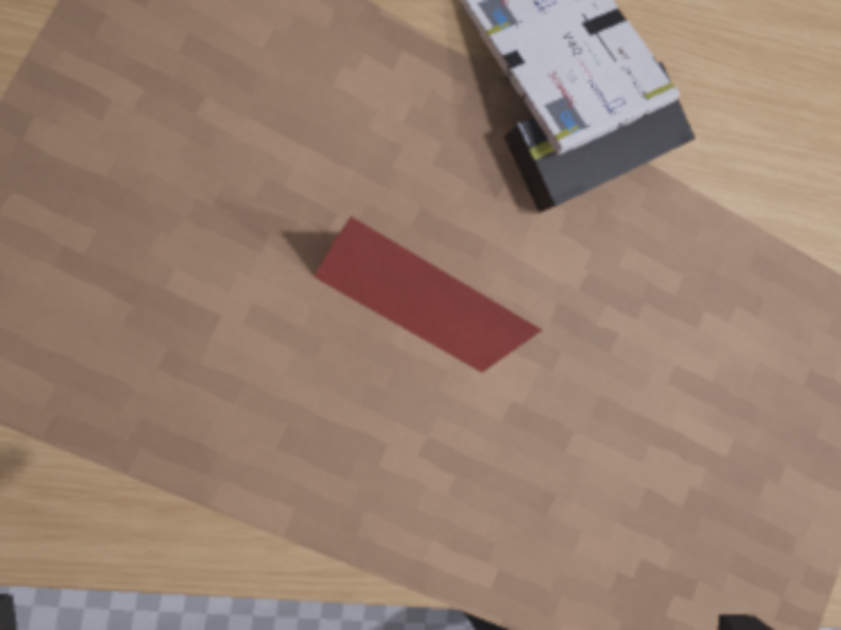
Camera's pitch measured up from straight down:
12°
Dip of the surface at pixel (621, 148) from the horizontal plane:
0°
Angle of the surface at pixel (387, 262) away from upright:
28°
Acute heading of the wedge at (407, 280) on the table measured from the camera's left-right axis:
29°
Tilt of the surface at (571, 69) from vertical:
73°
